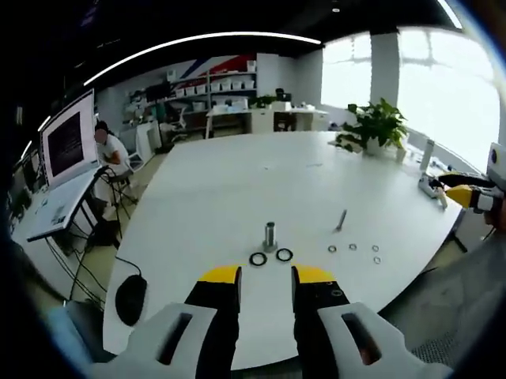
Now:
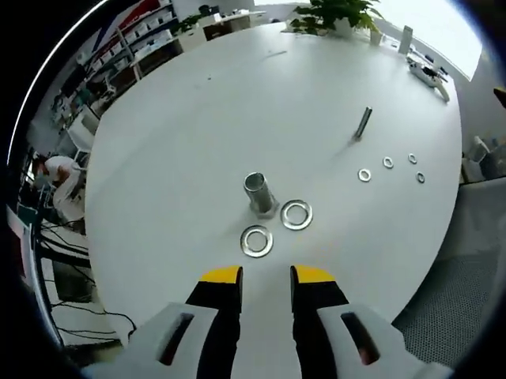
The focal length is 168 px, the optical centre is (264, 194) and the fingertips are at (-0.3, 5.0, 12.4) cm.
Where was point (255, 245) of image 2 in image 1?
[257, 262]
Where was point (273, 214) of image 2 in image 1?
[272, 251]
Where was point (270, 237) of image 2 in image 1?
[267, 260]
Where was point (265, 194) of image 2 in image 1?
[273, 233]
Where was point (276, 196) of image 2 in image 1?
[278, 244]
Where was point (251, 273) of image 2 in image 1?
[249, 278]
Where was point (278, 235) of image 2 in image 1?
[272, 261]
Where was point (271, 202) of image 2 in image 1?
[273, 242]
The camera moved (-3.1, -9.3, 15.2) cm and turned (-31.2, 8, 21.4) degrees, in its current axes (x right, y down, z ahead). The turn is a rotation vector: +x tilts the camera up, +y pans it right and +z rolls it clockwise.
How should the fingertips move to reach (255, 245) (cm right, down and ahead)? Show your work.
In image 1: (257, 262)
Lens distortion: small
Corrected for the turn = (257, 262) rotated by (31.2, -8, -21.4) degrees = (242, 171)
Shift in y = 171 − 245 = -74 px
Pixels from centre = 171 − 194 = -23 px
Depth = (focal length × move down − pixels from centre × move ahead) / shift = (168 × (-9.3) − (-23) × 15.2) / (-74) = (-1562.4 − (-349.6)) / (-74) = -1212.8 / (-74) = 16.4 cm
Right of the camera ≈ -0.9 cm
Down from the camera ≈ 5.2 cm
From the fingertips = (right, down, depth) − fingertips = (-0.9, 5.2, 16.4) − (-0.3, 5.0, 12.4) = (-0.6, 0.2, 4.0) cm
Between the fingers? no
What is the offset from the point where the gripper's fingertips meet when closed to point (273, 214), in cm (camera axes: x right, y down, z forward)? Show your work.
In image 1: (272, 251)
Lens distortion: small
Corrected for the turn = (272, 251) rotated by (31.2, -8, -21.4) degrees = (251, 157)
Shift in y = 157 − 214 = -57 px
Pixels from centre = 157 − 194 = -37 px
Depth = (focal length × move down − pixels from centre × move ahead) / shift = (168 × (-9.3) − (-37) × 15.2) / (-57) = (-1562.4 − (-562.4)) / (-57) = -1000 / (-57) = 17.5 cm
Right of the camera = (x − centre x) × depth / focal length = (273 − 264) × 17.5 / 168 = 0.9 cm
Down from the camera = (y − centre y) × depth / focal length = (214 − 194) × 17.5 / 168 = 2.1 cm
From the fingertips = (right, down, depth) − fingertips = (0.9, 2.1, 17.5) − (-0.3, 5.0, 12.4) = (1.2, -2.9, 5.1) cm
Between the fingers? no
